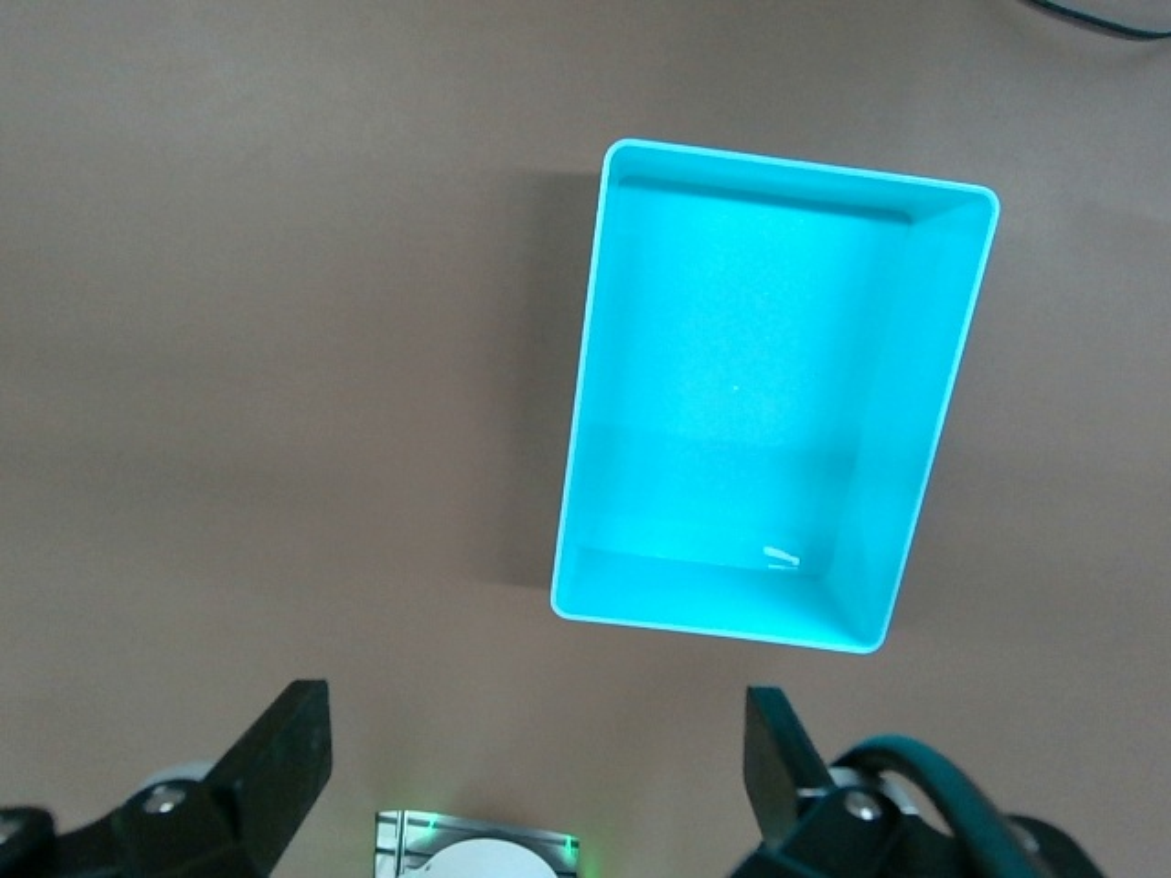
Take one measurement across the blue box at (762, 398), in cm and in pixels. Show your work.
Actual span ≈ 26.2 cm
Endpoints: (579, 376), (943, 421)
Apparent span = √((943 − 579)² + (421 − 376)²) = 367 px
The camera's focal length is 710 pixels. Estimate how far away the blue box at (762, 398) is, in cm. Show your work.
Distance = focal length × actual span ÷ apparent span = 710 × 26.2 ÷ 367 = 50.7 cm
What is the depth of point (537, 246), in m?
0.53
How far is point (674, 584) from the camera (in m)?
0.56
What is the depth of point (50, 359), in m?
0.56
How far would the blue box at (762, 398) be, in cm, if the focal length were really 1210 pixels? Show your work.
Distance = focal length × actual span ÷ apparent span = 1210 × 26.2 ÷ 367 = 86.4 cm
